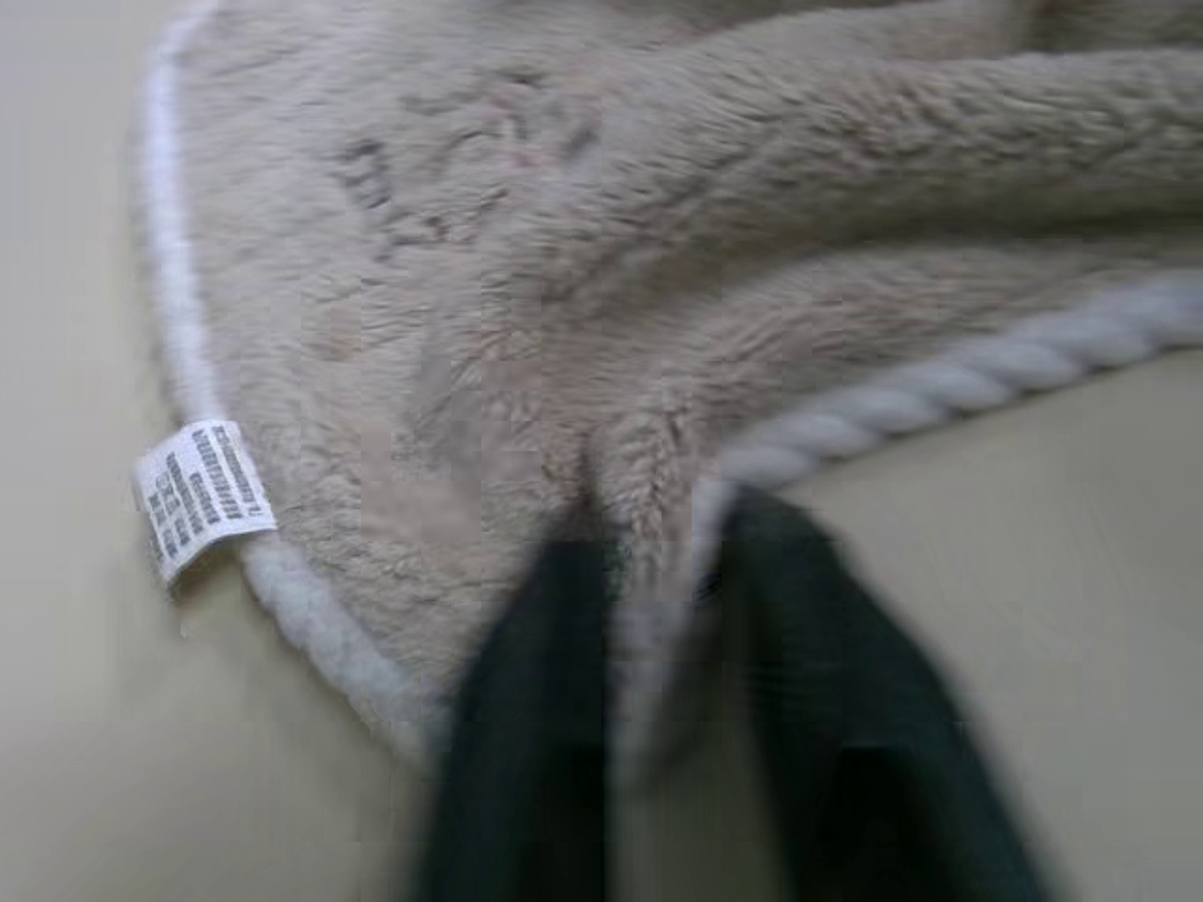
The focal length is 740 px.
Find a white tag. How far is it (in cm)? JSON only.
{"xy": [205, 497], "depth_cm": 10.1}
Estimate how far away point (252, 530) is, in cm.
9.8
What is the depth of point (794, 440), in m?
0.09
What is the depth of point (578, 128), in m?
0.11
